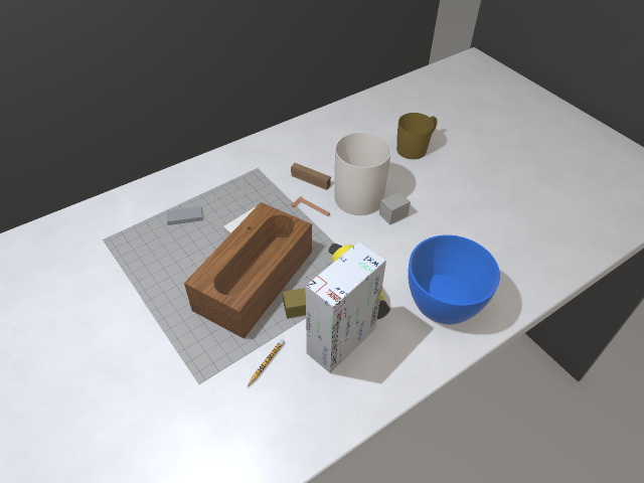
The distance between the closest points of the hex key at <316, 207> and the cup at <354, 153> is 25 mm.
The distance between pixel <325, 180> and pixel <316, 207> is 62 mm.
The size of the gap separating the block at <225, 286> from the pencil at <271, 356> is 49 mm.
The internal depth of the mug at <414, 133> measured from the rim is 66 mm.
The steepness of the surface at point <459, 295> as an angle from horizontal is 0 degrees.
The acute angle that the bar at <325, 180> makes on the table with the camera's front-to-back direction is 61 degrees.
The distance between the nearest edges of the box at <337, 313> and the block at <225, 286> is 95 mm.
